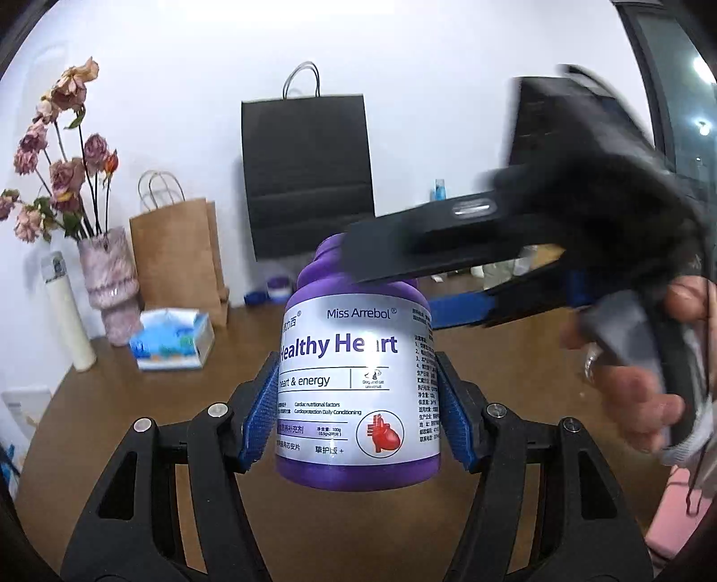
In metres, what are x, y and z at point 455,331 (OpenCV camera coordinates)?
(0.175, 0.080, 0.461)

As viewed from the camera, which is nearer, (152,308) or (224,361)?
(224,361)

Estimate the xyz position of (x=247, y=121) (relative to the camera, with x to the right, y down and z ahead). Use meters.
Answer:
(-0.203, -0.306, 0.422)

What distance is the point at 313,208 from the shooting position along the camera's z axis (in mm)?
511

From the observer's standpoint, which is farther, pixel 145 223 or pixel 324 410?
pixel 145 223

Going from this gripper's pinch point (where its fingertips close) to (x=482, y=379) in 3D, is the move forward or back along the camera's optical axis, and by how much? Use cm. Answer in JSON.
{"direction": "forward", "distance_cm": 20.1}

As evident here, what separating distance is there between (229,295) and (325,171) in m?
0.36

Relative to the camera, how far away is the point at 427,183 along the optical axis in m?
0.75

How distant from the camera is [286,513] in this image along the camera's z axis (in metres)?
0.17

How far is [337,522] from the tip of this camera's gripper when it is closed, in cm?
16.8

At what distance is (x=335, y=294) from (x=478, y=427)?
0.06 metres

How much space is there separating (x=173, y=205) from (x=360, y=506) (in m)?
0.57

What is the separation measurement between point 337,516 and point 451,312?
19.5 cm

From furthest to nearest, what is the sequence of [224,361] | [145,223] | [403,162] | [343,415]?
[403,162], [145,223], [224,361], [343,415]

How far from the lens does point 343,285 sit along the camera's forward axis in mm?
95

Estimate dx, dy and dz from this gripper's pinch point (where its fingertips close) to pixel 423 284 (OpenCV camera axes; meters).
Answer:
(0.167, -0.036, 0.547)

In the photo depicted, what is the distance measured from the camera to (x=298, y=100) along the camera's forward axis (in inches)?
17.21

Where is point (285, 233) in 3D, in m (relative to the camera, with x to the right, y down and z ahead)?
(-0.135, -0.100, 0.508)

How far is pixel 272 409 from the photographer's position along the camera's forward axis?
8.9 cm

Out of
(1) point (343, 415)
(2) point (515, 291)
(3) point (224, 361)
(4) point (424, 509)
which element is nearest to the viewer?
(1) point (343, 415)

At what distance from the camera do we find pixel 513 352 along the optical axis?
1.235ft

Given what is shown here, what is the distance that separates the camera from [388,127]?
2.124 feet

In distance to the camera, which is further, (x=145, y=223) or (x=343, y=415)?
(x=145, y=223)

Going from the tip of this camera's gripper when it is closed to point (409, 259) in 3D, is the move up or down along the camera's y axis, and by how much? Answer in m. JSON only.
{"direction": "up", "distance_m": 0.042}

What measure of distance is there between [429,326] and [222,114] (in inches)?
24.78

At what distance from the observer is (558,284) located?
0.12 m

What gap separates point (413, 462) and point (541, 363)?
381 mm
